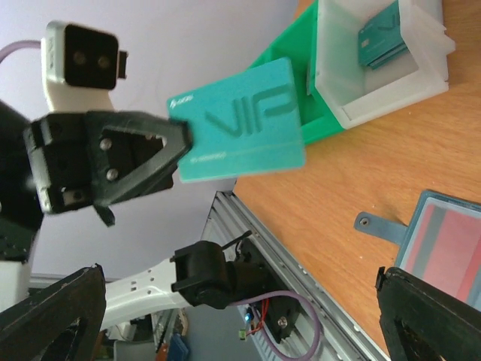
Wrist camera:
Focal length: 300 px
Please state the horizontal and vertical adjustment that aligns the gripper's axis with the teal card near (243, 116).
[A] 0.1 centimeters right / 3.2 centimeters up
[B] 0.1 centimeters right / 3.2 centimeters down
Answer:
A
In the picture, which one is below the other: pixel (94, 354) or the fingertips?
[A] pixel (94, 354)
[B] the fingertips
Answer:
A
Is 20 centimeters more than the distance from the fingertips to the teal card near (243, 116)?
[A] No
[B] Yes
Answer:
B
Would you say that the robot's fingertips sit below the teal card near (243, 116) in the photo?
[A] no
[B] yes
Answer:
B
